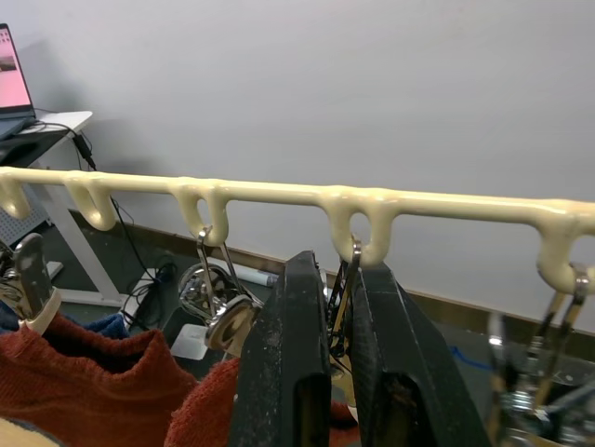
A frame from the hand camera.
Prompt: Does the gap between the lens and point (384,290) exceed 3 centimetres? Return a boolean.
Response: true

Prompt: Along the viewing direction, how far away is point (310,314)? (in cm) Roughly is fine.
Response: 7 centimetres

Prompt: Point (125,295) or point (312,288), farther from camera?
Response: point (125,295)

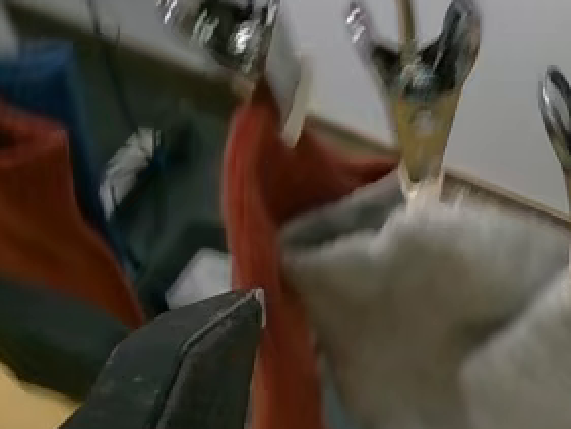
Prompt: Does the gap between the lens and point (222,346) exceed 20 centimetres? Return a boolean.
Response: false

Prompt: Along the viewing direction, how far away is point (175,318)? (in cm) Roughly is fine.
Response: 9 centimetres

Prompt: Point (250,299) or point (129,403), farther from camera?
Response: point (250,299)

